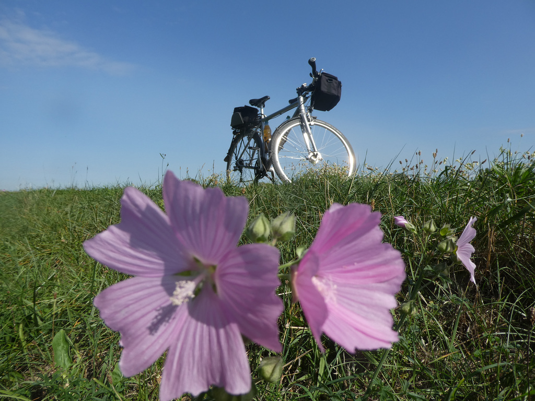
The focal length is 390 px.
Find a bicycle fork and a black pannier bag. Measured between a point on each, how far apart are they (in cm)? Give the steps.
Bicycle fork: pixel (309, 136), depth ≈ 298.8 cm
Black pannier bag: pixel (326, 92), depth ≈ 305.6 cm
Offset across the image ≈ 38.8 cm
Depth offset = 305.6 - 298.8 = 6.8 cm
Distance = sqrt(offset across the image^2 + depth offset^2) = sqrt(38.8^2 + 6.8^2) = 39.4 cm
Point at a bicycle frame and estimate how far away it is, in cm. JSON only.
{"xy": [304, 125], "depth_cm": 303.5}
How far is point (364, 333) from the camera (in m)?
0.75
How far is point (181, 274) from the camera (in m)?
0.77
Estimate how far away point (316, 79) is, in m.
3.08
